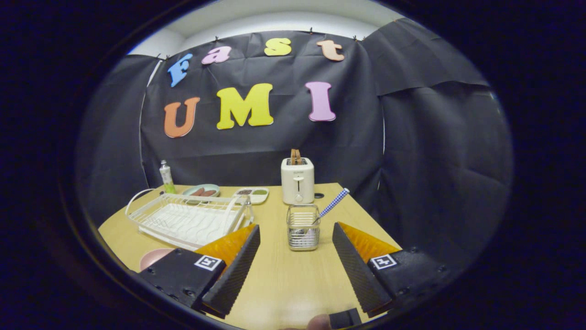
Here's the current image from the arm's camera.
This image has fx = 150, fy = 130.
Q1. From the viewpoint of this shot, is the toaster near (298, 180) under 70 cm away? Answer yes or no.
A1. Yes.

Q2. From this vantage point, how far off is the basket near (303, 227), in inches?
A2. About 11.9 in.

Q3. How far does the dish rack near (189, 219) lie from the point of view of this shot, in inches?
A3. About 14.3 in.

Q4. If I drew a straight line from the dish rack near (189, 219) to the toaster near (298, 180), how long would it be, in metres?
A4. About 0.419 m.

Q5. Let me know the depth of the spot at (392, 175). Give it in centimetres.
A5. About 76.2 cm.

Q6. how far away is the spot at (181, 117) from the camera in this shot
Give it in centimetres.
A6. About 69.0 cm.

